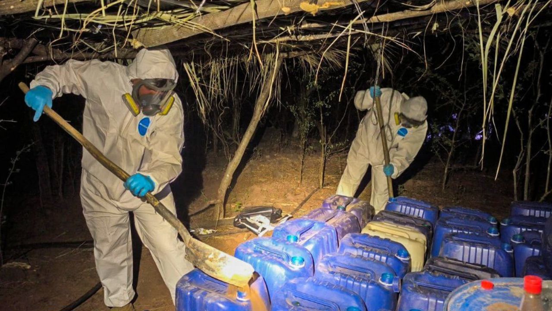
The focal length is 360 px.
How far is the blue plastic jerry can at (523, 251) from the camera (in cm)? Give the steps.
Edges: (522, 231), (522, 276)
Real span ≈ 36.3 cm
Span in the image = 276 − 231 = 45 px
Distance = focal length × real span / span in the image = 360 × 36.3 / 45 = 290.4 cm
